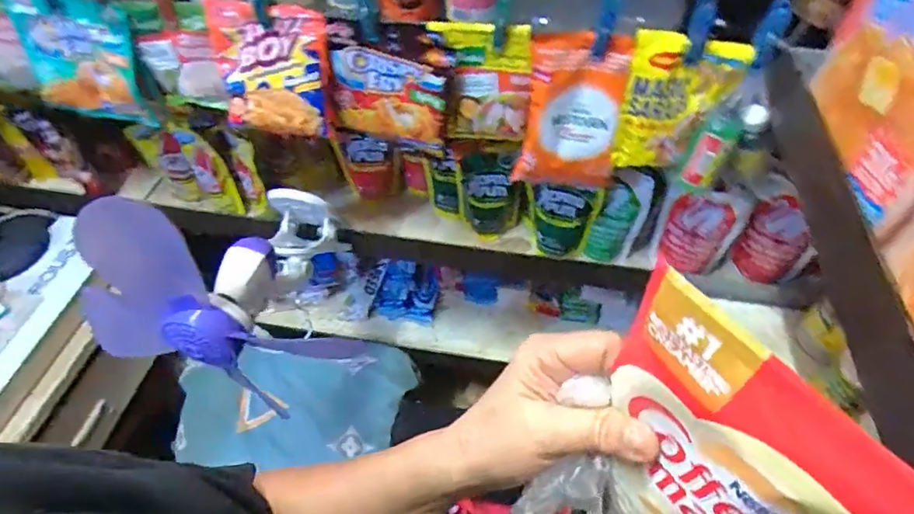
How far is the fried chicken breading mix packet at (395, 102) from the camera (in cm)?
54.9
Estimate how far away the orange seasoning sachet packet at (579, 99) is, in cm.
52.0
